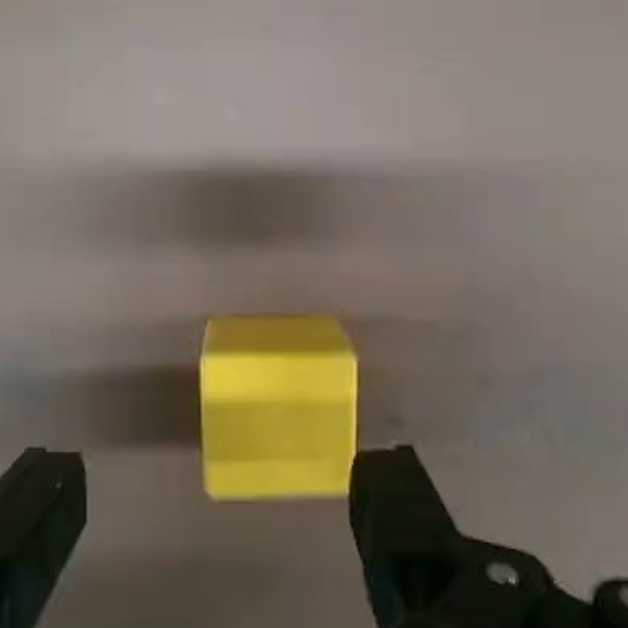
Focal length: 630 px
I'm curious how wide the yellow block is.
Answer: About 2.0 inches.
